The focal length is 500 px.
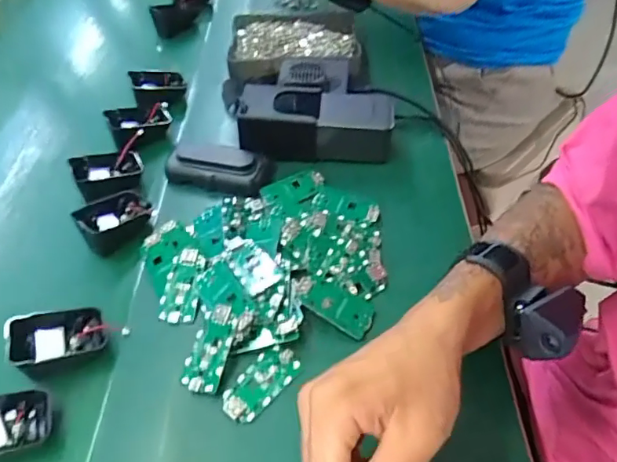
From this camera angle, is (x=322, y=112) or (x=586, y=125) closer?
(x=586, y=125)

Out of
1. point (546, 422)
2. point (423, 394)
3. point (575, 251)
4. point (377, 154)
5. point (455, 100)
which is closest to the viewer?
point (423, 394)

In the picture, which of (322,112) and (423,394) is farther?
(322,112)

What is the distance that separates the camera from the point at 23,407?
35.6cm

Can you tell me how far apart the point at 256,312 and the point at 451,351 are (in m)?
0.161

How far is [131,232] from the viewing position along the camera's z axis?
0.468 m

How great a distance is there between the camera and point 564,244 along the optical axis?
1.260ft

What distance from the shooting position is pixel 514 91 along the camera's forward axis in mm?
802

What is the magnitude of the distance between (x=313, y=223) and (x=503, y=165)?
21.13 inches

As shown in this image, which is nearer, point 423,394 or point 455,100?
point 423,394

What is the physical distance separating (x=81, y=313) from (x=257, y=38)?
41.4 cm

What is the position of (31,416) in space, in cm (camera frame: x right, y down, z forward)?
(-20.0, 13.5, 36.0)

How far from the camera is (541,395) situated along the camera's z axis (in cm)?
45.3

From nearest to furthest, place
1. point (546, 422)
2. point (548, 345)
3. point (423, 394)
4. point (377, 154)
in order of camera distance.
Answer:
point (423, 394) → point (548, 345) → point (546, 422) → point (377, 154)

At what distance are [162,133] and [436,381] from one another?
1.424ft

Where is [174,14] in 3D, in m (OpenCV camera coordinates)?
(-0.199, -0.322, 0.733)

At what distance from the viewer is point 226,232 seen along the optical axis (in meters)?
0.448

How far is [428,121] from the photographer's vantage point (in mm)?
572

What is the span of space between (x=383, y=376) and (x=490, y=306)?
0.106 m

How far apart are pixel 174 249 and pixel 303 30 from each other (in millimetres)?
361

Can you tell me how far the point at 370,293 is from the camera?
421 millimetres

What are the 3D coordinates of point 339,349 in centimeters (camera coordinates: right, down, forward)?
(2.4, 9.2, 39.3)

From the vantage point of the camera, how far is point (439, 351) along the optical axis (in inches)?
10.97
